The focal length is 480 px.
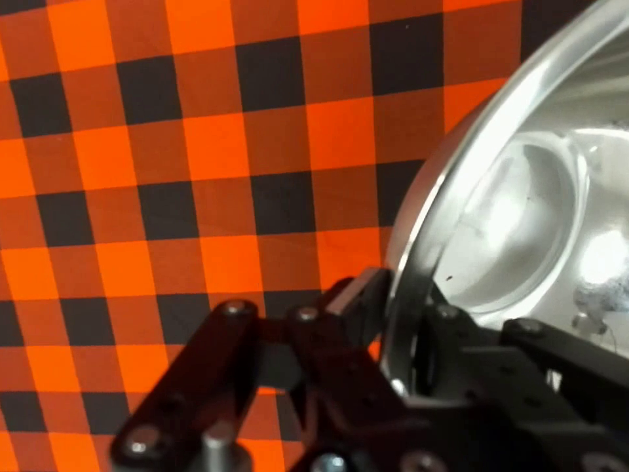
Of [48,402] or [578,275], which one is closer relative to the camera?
[578,275]

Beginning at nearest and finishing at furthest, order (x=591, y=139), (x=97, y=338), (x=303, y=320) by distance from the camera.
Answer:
(x=303, y=320)
(x=591, y=139)
(x=97, y=338)

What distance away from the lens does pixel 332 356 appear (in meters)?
0.101

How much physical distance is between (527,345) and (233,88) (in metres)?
0.244

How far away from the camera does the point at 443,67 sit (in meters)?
0.283

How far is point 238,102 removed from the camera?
0.306 meters

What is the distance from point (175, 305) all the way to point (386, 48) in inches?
9.05

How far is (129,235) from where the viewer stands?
345 millimetres

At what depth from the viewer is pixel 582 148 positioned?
0.639 ft

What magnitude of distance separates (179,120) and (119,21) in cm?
7.1

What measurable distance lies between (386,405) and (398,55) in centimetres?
24.4

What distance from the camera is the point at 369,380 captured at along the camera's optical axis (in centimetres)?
9.2

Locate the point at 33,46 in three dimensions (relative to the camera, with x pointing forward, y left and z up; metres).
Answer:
(0.316, 0.190, 0.128)

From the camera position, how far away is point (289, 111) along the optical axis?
0.303 metres

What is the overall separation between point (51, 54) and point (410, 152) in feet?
0.808

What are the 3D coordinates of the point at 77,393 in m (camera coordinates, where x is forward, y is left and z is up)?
(0.395, 0.199, -0.133)

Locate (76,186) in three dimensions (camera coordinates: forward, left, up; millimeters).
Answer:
(340, 172, 36)

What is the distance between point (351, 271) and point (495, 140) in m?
0.205

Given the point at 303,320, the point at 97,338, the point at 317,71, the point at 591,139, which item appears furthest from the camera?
the point at 97,338

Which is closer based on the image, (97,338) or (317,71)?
(317,71)

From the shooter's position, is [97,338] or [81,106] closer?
[81,106]

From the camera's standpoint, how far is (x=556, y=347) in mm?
115

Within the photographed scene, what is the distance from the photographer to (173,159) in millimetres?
323
